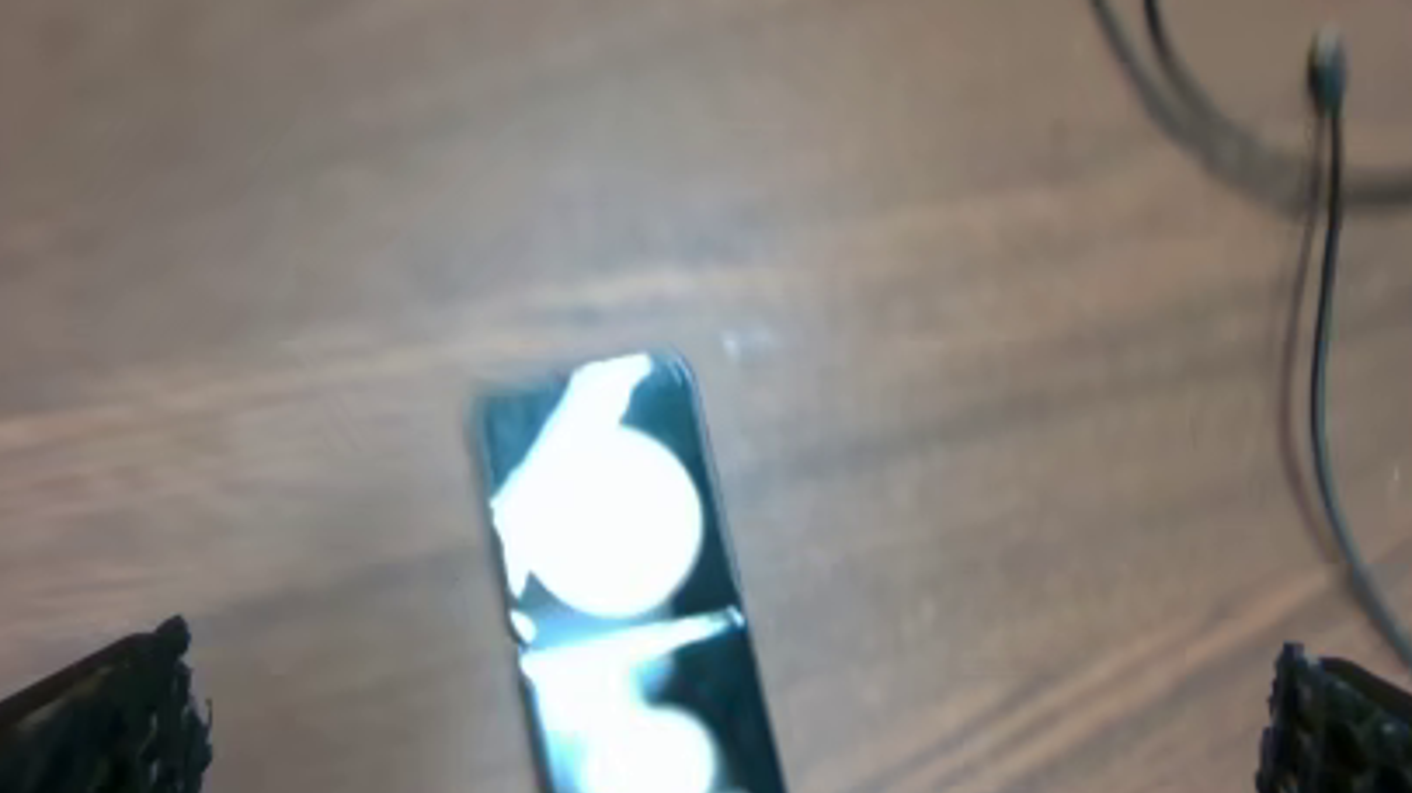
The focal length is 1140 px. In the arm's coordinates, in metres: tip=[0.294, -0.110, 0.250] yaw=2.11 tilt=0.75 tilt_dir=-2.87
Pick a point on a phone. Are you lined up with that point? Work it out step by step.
Phone: at (627, 617)
Going straight down, the gripper lands at: (534, 630)
Error right in the picture ≈ 0.028 m
Error up in the picture ≈ 0.004 m
Picture right, in the arm's axes = (cos(yaw), sin(yaw)) = (cos(2.11), sin(2.11)) = (-0.513, 0.858)
Picture up, in the arm's axes = (-sin(yaw), cos(yaw)) = (-0.858, -0.513)
Move = error right × picture right + error up × picture up = 0.028 × (-0.513, 0.858) + 0.004 × (-0.858, -0.513) = (-0.018, 0.022) m
New position = tip + move = (0.294, -0.110) + (-0.018, 0.022) = (0.276, -0.088) m
Distance to move = √((-0.018)² + 0.022²) = 0.028 m
Lined up (within 0.02 m)? 0.028 ≥ 0.02, so no
